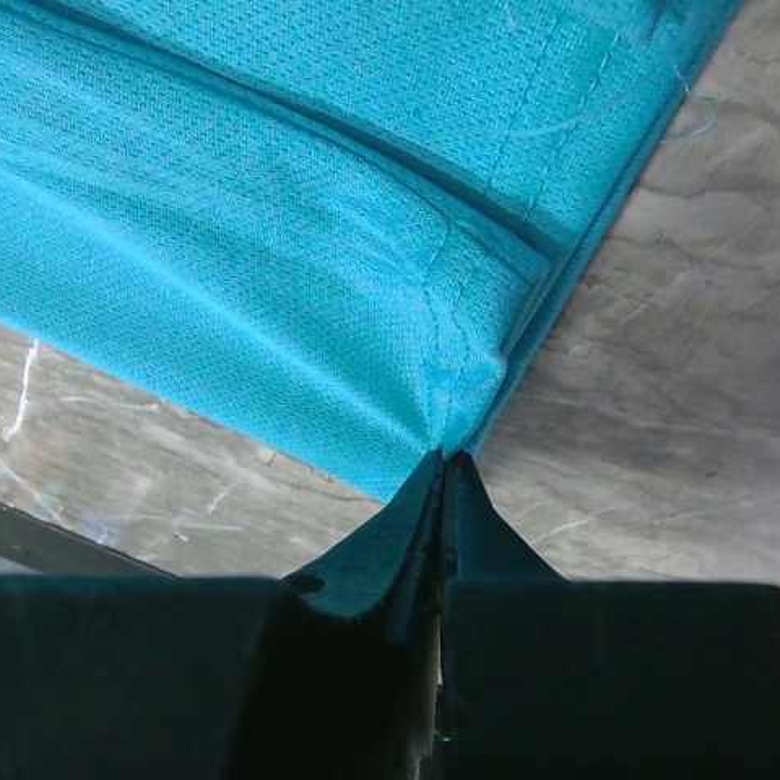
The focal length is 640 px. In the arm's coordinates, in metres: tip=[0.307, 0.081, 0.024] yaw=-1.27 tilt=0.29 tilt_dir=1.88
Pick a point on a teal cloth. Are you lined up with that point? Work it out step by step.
Teal cloth: at (316, 220)
Where the gripper would land: (463, 427)
Gap right in the picture ≈ -0.025 m
Gap up in the picture ≈ 0.059 m
Picture right, in the arm's axes = (cos(yaw), sin(yaw)) = (cos(-1.27), sin(-1.27)) = (0.296, -0.955)
Picture up, in the arm's axes = (-sin(yaw), cos(yaw)) = (0.955, 0.296)
Move = gap right × picture right + gap up × picture up = -0.025 × (0.296, -0.955) + 0.059 × (0.955, 0.296) = (0.049, 0.041) m
New position = tip + move = (0.307, 0.081) + (0.049, 0.041) = (0.356, 0.122) m
Distance to move = √(0.049² + 0.041²) = 0.064 m
Lined up (within 0.02 m)? 0.064 ≥ 0.02, so no
